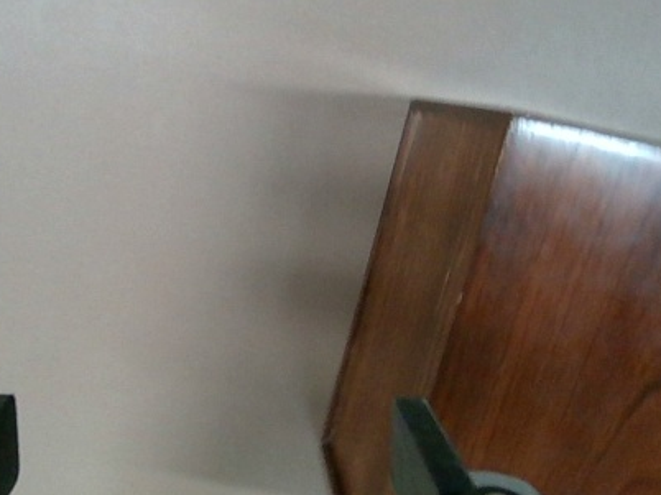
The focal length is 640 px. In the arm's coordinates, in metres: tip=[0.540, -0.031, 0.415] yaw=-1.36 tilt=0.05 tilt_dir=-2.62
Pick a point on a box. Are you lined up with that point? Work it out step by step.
Box: pixel (600, 347)
Where the gripper would land: (225, 194)
Error right in the image: about 0.230 m
Error up in the image: about -0.068 m
Image right, in the arm's axes = (cos(yaw), sin(yaw)) = (cos(-1.36), sin(-1.36)) = (0.209, -0.978)
Image up, in the arm's axes = (-sin(yaw), cos(yaw)) = (0.978, 0.209)
Move = error right * image right + error up * image up = 0.230 * (0.209, -0.978) + (-0.068) * (0.978, 0.209) = (-0.018, -0.239) m
Goal = tip + move = (0.540, -0.031) + (-0.018, -0.239) = (0.522, -0.270) m
Distance to move = sqrt((-0.018)^2 + (-0.239)^2) = 0.240 m
Lined up (within 0.02 m)? 0.240 >= 0.02, so no
